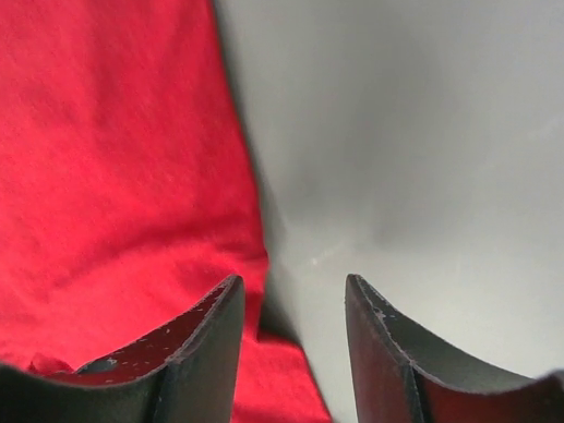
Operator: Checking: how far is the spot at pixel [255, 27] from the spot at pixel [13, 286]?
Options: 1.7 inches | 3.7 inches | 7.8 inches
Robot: 7.8 inches
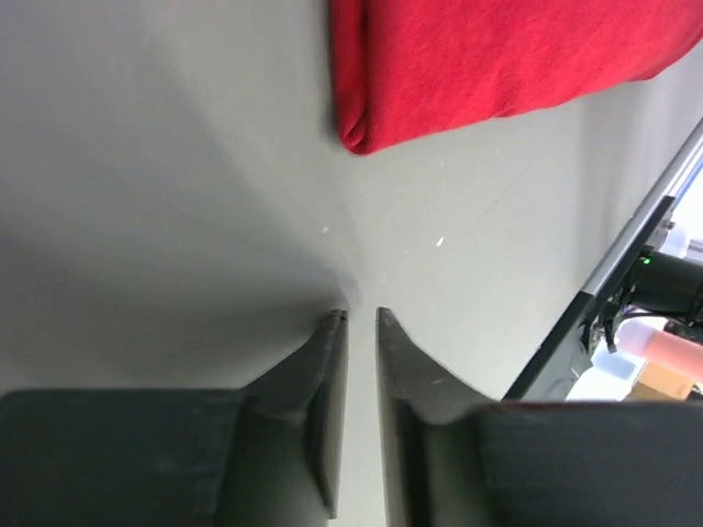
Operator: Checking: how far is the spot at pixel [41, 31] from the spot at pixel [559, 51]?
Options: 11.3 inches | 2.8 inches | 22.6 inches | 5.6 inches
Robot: 5.6 inches
